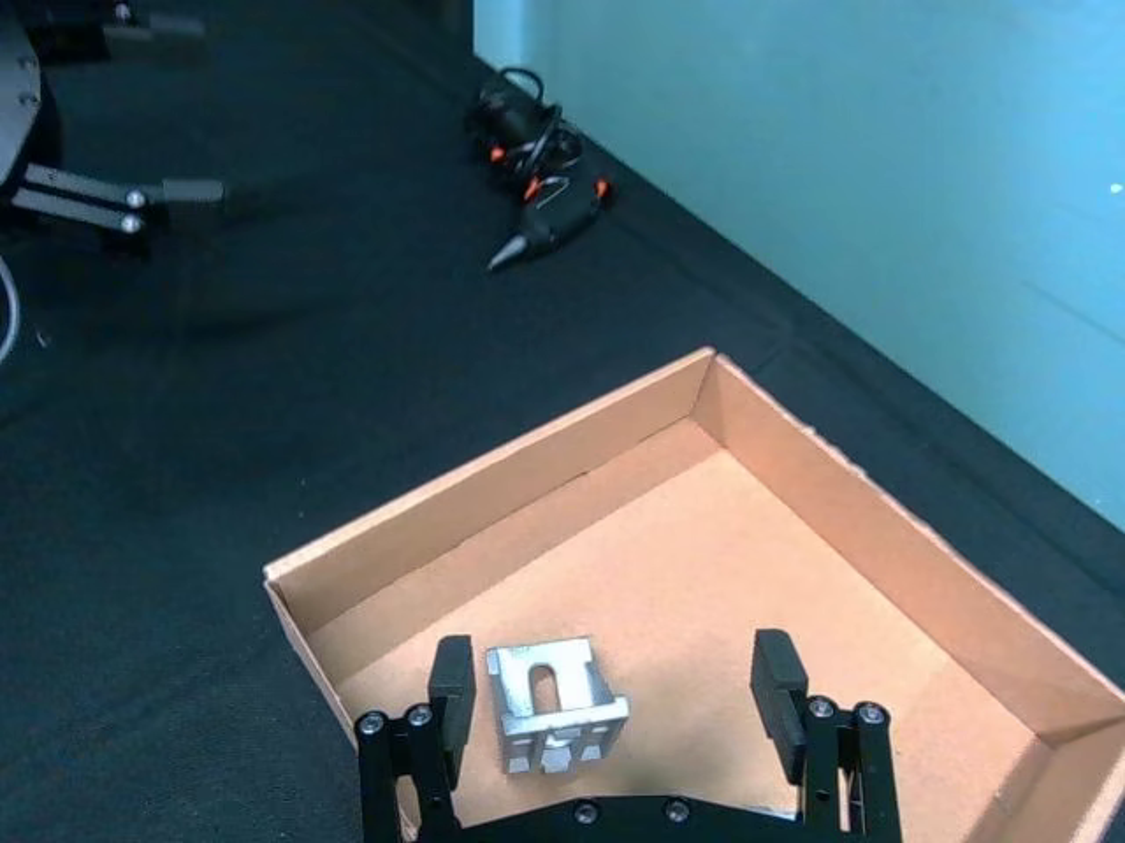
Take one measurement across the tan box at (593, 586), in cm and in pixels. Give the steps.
Actual span: about 25.1 cm
Endpoints: (266, 572), (1017, 605)
Apparent span = sqrt((1017 - 266)^2 + (605 - 572)^2) = 752 px
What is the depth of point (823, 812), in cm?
11.8
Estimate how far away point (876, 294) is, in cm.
67.0
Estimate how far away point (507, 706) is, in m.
0.220
